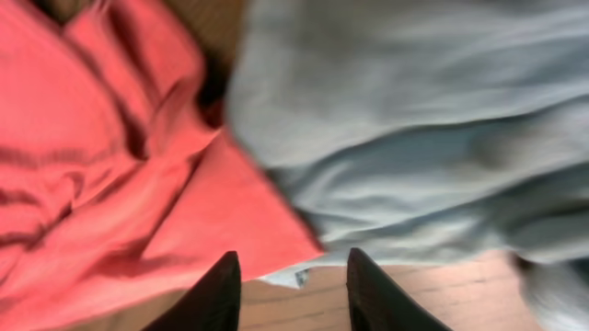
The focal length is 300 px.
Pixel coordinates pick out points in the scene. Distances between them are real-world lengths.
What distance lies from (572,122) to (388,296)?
0.397 feet

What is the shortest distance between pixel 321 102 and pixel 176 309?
0.342 feet

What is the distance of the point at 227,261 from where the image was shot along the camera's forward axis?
0.084 meters

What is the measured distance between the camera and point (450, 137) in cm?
14.3

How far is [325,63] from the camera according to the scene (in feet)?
0.439

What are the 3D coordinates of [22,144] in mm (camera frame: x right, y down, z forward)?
(-193, -14, 212)

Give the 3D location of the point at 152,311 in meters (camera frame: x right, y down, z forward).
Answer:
(-0.138, 0.145, 0.293)

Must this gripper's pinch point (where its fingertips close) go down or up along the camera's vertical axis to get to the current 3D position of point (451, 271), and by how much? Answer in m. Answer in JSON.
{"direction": "down", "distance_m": 0.030}

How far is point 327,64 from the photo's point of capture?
5.26 inches

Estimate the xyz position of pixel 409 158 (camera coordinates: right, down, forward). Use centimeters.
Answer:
(5.9, -0.3, 14.9)

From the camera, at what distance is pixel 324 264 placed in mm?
200

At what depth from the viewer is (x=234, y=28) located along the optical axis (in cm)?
14.7

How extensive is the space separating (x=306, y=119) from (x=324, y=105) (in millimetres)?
11

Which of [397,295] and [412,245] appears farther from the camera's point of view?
[412,245]

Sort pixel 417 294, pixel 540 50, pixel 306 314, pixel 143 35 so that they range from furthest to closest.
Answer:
pixel 306 314, pixel 417 294, pixel 143 35, pixel 540 50

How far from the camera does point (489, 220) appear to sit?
15.5 cm

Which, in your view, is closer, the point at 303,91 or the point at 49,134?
the point at 303,91

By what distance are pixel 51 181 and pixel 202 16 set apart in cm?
17.1

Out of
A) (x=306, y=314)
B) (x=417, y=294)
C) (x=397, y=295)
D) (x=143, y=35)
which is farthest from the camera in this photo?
(x=306, y=314)

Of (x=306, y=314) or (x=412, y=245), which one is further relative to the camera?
(x=306, y=314)

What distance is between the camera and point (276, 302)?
0.773 ft

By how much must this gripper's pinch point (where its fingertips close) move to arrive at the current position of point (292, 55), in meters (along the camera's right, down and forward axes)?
(0.000, -0.084, 0.041)

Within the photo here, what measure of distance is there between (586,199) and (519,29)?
0.086m

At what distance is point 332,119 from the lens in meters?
0.141

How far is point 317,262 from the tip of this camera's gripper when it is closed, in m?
0.111

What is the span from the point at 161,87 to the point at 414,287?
0.656 feet

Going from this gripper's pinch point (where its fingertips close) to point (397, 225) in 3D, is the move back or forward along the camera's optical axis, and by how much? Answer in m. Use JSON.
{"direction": "forward", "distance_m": 0.076}
